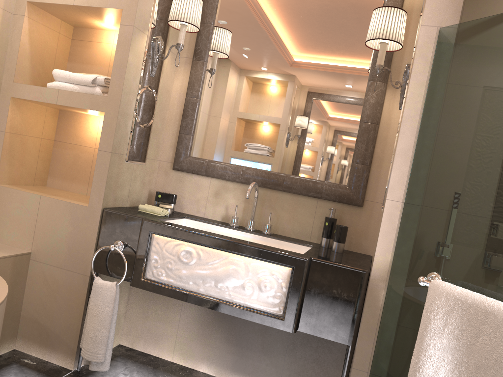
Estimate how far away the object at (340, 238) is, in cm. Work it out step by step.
Endpoints: (342, 225), (337, 252)
Actual size ≈ 14.2 cm
Apparent size = sqrt((342 - 337)^2 + (252 - 225)^2) = 27 px
Focal length ≈ 440 px
Depth = focal length * actual size / apparent size = 440 * 14.2 / 27 = 231.4 cm
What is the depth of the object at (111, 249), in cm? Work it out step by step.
Endpoints: (116, 246), (116, 284)
Actual size ≈ 18.7 cm
Apparent size = 284 - 246 = 38 px
Depth = focal length * actual size / apparent size = 440 * 18.7 / 38 = 216.5 cm
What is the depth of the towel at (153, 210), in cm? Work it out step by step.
Endpoints: (138, 206), (169, 213)
Actual size ≈ 17.0 cm
Apparent size = sqrt((169 - 138)^2 + (213 - 206)^2) = 32 px
Depth = focal length * actual size / apparent size = 440 * 17.0 / 32 = 233.8 cm
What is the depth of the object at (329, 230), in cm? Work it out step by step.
Endpoints: (332, 208), (325, 247)
Actual size ≈ 21.3 cm
Apparent size = sqrt((332 - 325)^2 + (247 - 208)^2) = 40 px
Depth = focal length * actual size / apparent size = 440 * 21.3 / 40 = 234.3 cm
